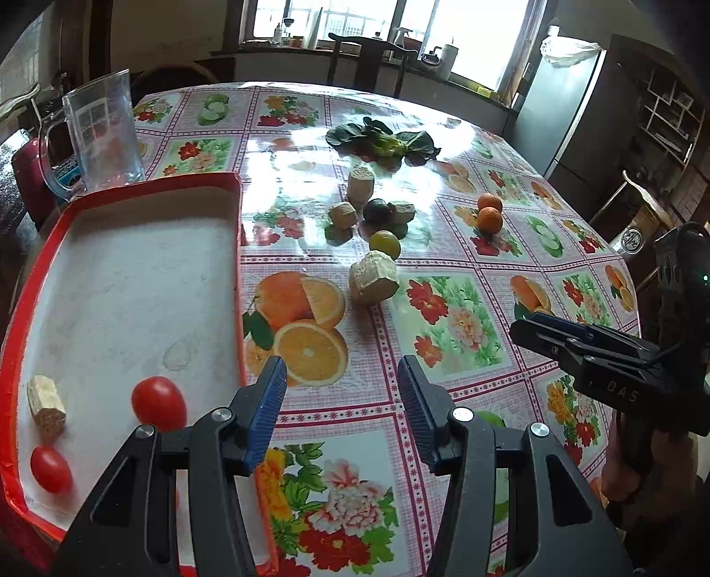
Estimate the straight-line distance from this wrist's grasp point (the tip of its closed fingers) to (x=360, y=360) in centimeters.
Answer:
4.7

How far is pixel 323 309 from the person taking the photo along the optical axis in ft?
0.63

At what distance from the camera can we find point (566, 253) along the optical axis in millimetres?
306

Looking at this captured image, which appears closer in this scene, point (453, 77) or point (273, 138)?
point (273, 138)

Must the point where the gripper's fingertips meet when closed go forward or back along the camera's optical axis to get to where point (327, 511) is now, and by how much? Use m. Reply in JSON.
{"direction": "back", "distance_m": 0.018}

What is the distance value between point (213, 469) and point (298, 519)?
95mm

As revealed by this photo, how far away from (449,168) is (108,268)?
0.46 m

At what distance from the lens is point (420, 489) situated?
0.13 metres

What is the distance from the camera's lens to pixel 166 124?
11.61 inches

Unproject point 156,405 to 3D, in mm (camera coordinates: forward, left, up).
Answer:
(106, 93, -57)

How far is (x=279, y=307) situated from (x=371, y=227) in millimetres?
126

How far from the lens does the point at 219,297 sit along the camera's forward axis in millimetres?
180

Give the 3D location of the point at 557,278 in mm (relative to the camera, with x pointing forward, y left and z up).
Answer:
(282, -289, 17)

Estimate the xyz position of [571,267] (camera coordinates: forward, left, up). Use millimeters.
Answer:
(291, -334, 35)

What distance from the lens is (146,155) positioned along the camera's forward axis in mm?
273

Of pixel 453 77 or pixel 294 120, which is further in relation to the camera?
pixel 453 77

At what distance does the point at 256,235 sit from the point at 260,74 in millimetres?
1500

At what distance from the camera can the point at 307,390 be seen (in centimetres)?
15.5

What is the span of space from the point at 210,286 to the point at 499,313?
248 mm

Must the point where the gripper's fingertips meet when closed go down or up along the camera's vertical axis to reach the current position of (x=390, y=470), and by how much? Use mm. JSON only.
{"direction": "down", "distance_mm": 69}

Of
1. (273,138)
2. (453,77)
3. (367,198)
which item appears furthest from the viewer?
(453,77)

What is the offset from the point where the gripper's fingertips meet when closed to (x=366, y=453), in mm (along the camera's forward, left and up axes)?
(7, -14, -58)

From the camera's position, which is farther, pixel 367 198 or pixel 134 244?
pixel 367 198

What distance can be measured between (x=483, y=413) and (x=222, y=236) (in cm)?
24.9

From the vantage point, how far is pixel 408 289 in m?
0.22

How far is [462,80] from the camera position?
1.22m

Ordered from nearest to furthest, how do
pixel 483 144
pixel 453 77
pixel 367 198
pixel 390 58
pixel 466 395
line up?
pixel 466 395 < pixel 367 198 < pixel 483 144 < pixel 390 58 < pixel 453 77
